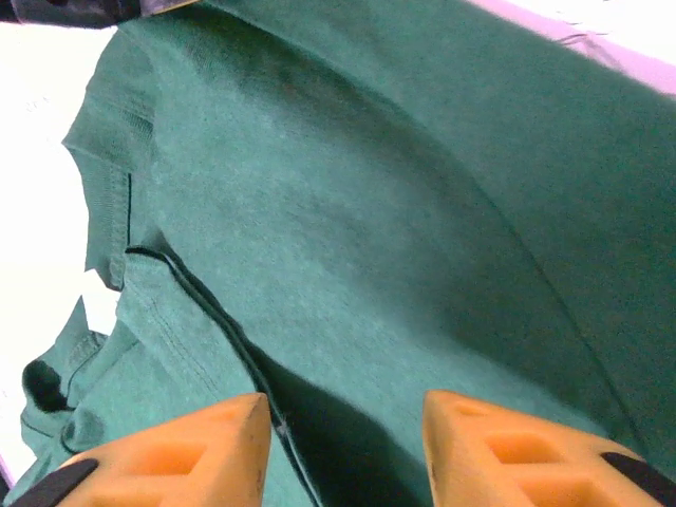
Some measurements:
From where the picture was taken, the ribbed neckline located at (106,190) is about 0.19 m away.
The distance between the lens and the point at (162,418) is 0.18 m.
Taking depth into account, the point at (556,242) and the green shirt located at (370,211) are 0.05 m apart.
